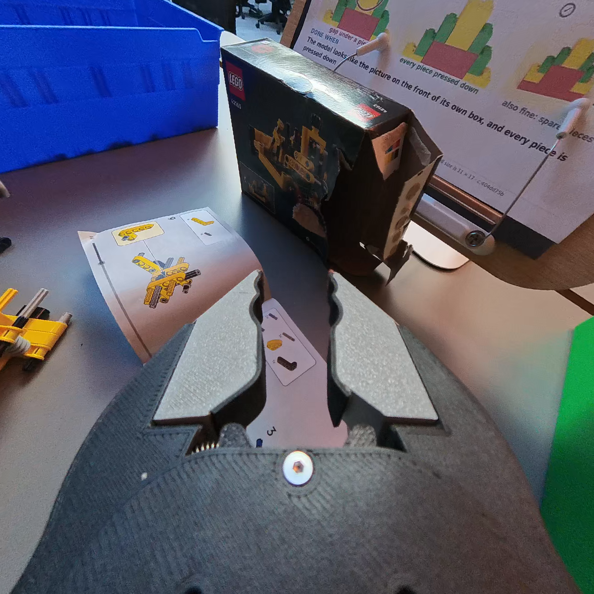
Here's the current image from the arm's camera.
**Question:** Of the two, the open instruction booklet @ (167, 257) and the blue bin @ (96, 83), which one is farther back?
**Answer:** the blue bin

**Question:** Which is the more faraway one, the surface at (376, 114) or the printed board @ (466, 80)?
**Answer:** the printed board @ (466, 80)

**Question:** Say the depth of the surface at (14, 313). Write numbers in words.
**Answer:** seven inches

